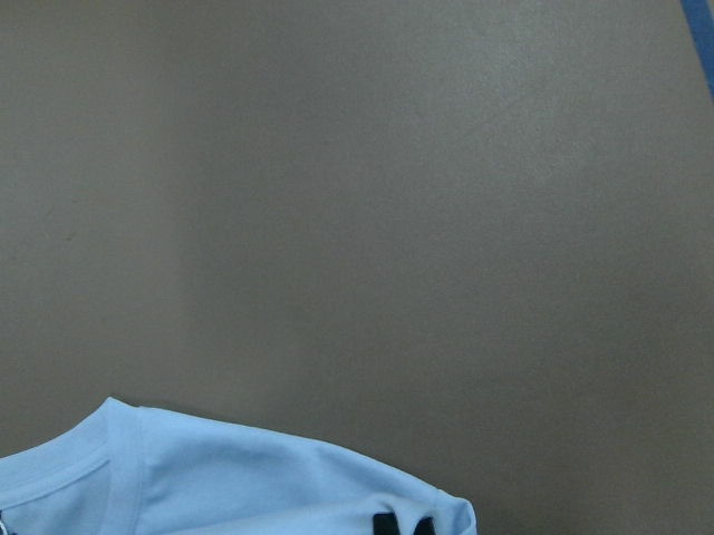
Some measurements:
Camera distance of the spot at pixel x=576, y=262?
approximately 0.225 metres
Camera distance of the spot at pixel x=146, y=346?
approximately 0.262 metres
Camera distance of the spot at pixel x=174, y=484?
approximately 0.245 metres
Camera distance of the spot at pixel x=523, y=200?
approximately 0.233 metres
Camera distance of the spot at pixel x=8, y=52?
approximately 0.313 metres
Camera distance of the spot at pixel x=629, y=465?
approximately 0.208 metres
